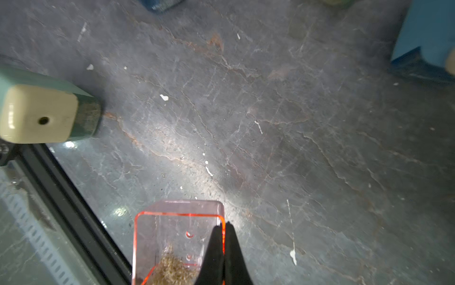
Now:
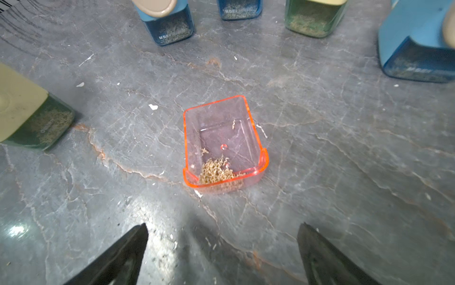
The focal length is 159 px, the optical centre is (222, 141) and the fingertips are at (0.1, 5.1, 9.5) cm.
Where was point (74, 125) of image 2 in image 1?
[103, 113]
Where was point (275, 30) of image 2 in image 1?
out of view
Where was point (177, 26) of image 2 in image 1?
out of view
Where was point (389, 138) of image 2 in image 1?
[363, 139]
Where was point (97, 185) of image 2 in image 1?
[139, 163]
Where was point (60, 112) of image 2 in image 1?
[88, 104]
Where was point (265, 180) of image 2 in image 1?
[257, 167]
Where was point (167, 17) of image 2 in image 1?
out of view
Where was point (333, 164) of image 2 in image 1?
[310, 158]
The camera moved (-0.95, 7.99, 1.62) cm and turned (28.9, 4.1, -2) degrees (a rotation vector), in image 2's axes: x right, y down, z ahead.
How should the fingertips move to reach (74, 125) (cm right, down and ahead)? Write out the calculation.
Match in image 1: (103, 113)
Lens distortion: small
With the camera's turn undone = (103, 113) rotated by (-28.9, -4.1, 2) degrees = (79, 191)
Parallax in y = 191 - 125 = 66 px
Pixels from centre = 191 - 141 = 50 px
Depth = (focal length · move down - pixels from centre · move ahead) / parallax = (159 · 7.99 - 50 · 1.62) / 66 = (1270.41 - 81) / 66 = 1189.41 / 66 = 18.0 cm
Right of the camera ≈ -16.9 cm
Down from the camera ≈ -1.7 cm
Offset = (right, down, depth) - fingertips = (-16.9, -1.7, 18.0) - (0.1, 5.1, 9.5) = (-17.0, -6.8, 8.5) cm
Would closing now pinch that exact spot? no
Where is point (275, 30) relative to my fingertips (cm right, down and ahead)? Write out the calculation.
Match in image 1: out of view, so can't triangulate
Depth ≈ 18.9 cm
Right of the camera ≈ 6.2 cm
Down from the camera ≈ -12.4 cm
Offset = (right, down, depth) - fingertips = (6.2, -12.4, 18.9) - (0.1, 5.1, 9.5) = (6.1, -17.5, 9.4) cm
Would closing now pinch that exact spot? no
